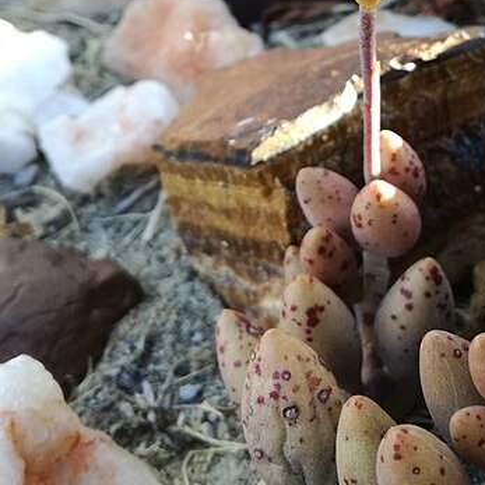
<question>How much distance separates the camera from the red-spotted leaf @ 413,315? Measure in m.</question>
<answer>roughly 0.200 m</answer>
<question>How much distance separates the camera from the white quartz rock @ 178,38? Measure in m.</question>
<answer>roughly 0.303 m</answer>
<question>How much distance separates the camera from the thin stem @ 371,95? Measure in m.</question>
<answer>roughly 0.196 m</answer>
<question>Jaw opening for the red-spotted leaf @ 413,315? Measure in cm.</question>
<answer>roughly 0.8 cm</answer>
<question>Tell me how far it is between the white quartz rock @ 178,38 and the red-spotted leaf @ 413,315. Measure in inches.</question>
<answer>roughly 4.6 in</answer>
